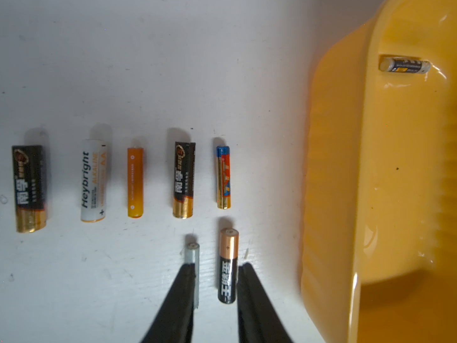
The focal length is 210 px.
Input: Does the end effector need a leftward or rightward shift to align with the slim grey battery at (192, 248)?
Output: left
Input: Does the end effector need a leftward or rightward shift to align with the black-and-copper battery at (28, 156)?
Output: left
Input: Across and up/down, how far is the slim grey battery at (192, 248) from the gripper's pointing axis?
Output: left 0.018 m; down 0.037 m
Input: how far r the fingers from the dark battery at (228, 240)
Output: 0.058 m
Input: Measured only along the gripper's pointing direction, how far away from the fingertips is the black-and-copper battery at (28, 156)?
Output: 0.048 m
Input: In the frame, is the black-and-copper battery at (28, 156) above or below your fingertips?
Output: above
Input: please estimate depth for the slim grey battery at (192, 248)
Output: 0.151 m
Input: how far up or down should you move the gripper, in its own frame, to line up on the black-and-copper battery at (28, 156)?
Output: up 0.030 m
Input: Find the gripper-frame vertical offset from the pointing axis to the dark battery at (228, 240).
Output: down 0.033 m
